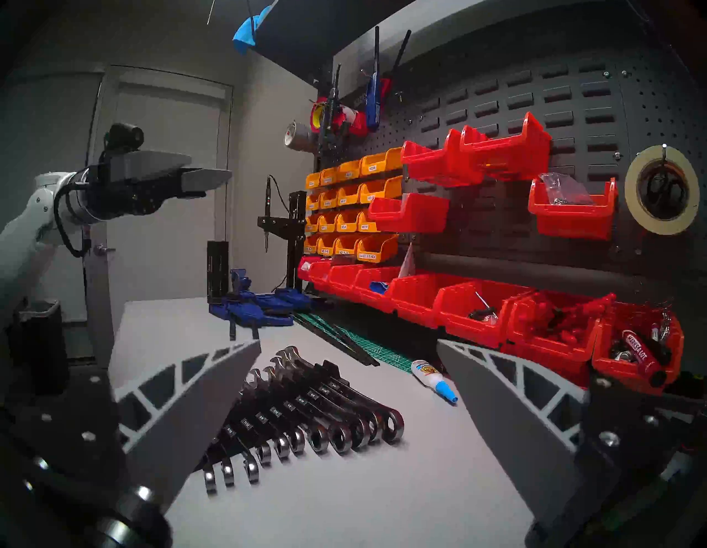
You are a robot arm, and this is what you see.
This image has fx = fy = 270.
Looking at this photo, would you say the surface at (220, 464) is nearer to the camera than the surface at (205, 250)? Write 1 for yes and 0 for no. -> 1
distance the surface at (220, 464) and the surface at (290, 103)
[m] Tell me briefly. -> Close to 1.603 metres.
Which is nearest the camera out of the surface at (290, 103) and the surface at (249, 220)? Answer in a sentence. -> Pretty sure it's the surface at (290, 103).
